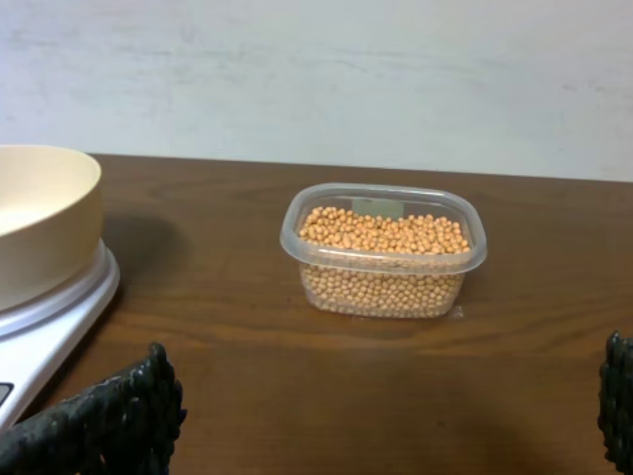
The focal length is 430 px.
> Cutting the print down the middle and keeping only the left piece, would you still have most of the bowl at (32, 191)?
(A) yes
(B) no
(A)
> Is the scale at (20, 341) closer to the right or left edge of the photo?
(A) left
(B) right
(A)
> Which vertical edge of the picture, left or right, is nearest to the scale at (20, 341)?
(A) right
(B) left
(B)
